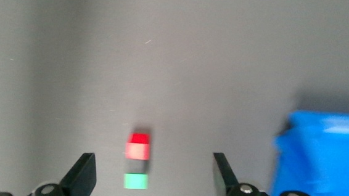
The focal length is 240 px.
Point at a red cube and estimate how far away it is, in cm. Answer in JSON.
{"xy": [139, 146], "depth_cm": 43.9}
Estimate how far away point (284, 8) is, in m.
0.402
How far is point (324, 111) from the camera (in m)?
0.460
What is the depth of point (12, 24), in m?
0.400
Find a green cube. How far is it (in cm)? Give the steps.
Location: (136, 180)
Endpoints: (124, 181), (147, 181)
Apparent size = 147 - 124 = 23 px
Actual size ≈ 4.8 cm
Depth = focal length · actual size / apparent size = 240 · 4.8 / 23 = 50.1 cm
